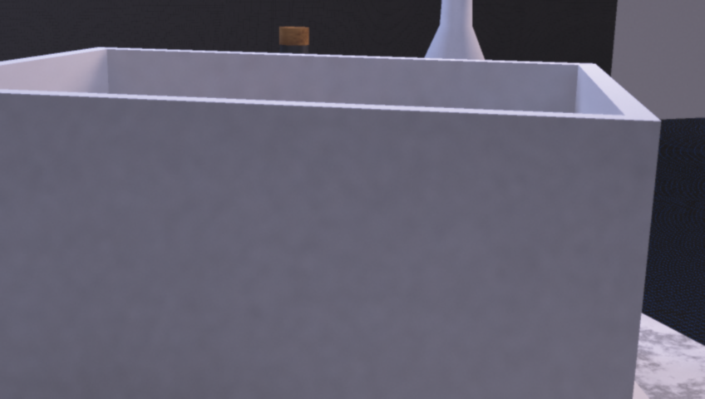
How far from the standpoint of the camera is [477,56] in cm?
87.7

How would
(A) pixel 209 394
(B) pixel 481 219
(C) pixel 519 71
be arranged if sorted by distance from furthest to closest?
(C) pixel 519 71
(A) pixel 209 394
(B) pixel 481 219

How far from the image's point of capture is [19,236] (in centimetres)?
44.9

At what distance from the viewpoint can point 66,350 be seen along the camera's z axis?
18.09 inches

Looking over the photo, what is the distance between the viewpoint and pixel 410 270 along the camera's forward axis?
41.8 cm

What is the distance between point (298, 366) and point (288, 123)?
0.399 feet

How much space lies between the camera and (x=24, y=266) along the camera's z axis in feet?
1.484

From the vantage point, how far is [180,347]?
448 millimetres

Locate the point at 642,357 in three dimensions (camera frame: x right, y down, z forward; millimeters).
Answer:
(224, 122, 684)

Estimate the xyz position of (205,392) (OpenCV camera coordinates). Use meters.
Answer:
(-0.075, 0.099, 0.452)

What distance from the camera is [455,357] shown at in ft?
1.393

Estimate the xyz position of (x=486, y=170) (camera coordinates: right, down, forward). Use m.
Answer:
(0.061, -0.013, 0.401)

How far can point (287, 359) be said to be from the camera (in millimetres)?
440

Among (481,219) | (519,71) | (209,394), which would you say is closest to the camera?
(481,219)

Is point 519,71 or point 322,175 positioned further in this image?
point 519,71

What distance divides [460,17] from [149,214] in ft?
1.704

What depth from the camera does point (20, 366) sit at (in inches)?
18.37

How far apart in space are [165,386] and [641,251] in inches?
9.59

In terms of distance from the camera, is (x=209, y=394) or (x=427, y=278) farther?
(x=209, y=394)

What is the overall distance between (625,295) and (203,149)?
20.8 cm

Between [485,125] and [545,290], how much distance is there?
0.268ft

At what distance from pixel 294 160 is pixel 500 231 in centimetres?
10.1
